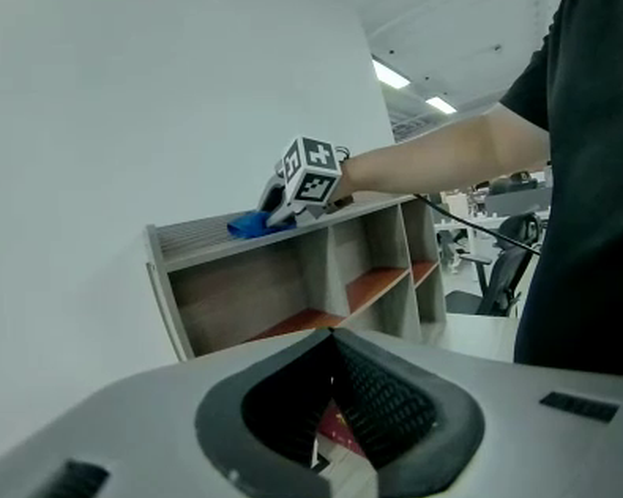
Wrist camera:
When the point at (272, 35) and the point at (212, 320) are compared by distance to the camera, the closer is the point at (212, 320).
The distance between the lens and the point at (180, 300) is 409 millimeters.
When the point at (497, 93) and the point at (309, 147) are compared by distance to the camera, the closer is the point at (309, 147).
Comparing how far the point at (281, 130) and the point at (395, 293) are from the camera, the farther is the point at (395, 293).
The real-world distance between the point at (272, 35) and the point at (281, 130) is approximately 322 millimeters.
